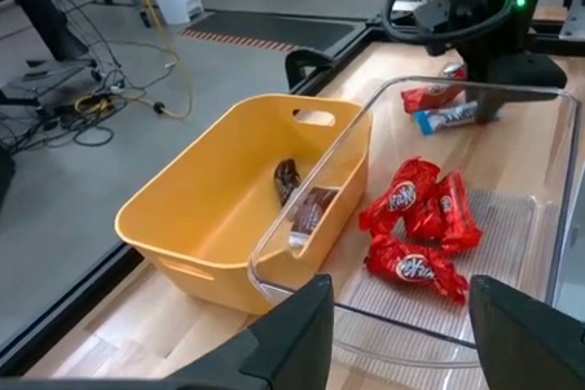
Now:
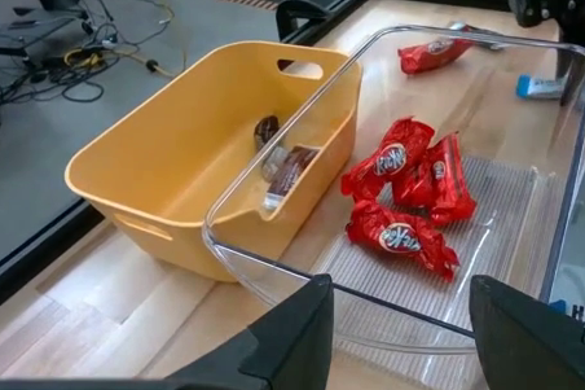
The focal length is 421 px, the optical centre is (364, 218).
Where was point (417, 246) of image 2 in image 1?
[431, 275]
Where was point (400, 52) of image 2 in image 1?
[403, 94]
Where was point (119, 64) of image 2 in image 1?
[127, 107]
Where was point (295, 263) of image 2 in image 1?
hidden
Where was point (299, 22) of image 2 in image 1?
[307, 70]
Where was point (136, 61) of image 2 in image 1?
[143, 104]
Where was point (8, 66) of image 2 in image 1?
[22, 116]
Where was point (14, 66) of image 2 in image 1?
[28, 116]
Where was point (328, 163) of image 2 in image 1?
[345, 202]
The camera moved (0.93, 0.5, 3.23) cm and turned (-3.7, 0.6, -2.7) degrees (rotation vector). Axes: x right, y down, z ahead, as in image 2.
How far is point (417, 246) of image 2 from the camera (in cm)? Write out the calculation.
Match in image 1: (431, 275)
Lens distortion: small
With the camera's turn undone = (431, 275) rotated by (3.7, -0.6, 2.7) degrees = (424, 250)
Disparity in x = 424 - 417 = 7 px, too small to triangulate
Depth ≈ 27.9 cm
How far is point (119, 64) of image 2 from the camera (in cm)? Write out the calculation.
Match in image 1: (127, 107)
Lens distortion: small
With the camera's turn undone = (127, 107) rotated by (3.7, -0.6, 2.7) degrees = (123, 65)
Disparity in x = 123 - 119 = 4 px, too small to triangulate
Depth ≈ 254.0 cm
